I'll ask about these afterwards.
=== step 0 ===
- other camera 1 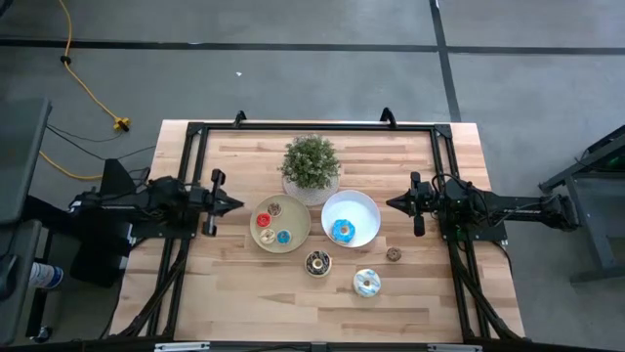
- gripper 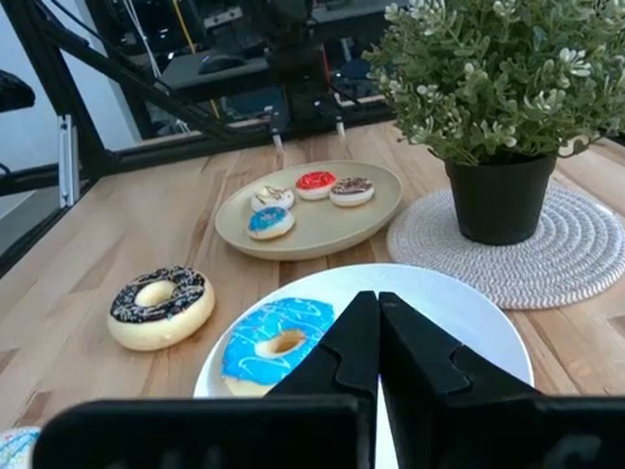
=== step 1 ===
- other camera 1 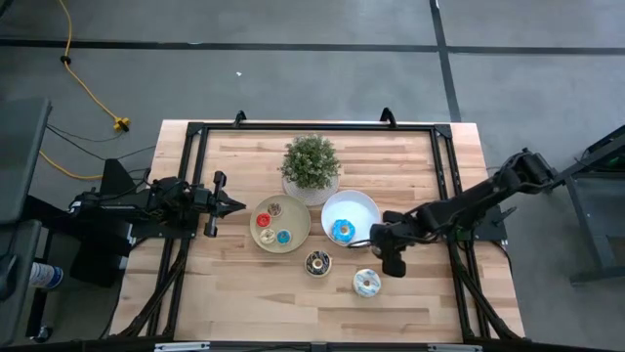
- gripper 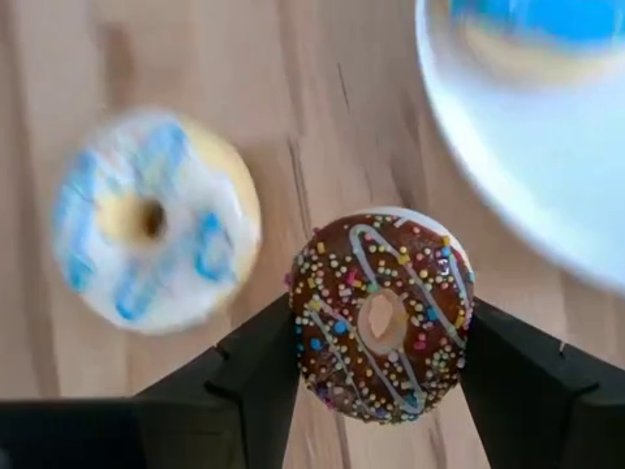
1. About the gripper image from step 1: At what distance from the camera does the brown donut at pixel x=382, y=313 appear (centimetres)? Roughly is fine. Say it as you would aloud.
nine centimetres
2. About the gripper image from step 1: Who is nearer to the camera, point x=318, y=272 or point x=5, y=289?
point x=318, y=272
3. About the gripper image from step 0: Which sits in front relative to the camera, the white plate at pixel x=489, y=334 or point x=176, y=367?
the white plate at pixel x=489, y=334
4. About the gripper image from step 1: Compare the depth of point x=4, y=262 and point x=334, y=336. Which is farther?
point x=4, y=262
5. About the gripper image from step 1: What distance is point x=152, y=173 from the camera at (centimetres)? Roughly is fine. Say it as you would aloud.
sixteen centimetres
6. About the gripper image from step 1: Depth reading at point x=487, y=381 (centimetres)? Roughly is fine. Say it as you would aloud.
eight centimetres
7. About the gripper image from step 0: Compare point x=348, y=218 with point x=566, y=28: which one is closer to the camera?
point x=566, y=28
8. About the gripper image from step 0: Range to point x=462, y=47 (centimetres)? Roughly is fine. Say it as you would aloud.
twenty-five centimetres
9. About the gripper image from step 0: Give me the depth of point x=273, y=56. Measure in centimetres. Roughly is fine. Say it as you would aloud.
sixty-five centimetres
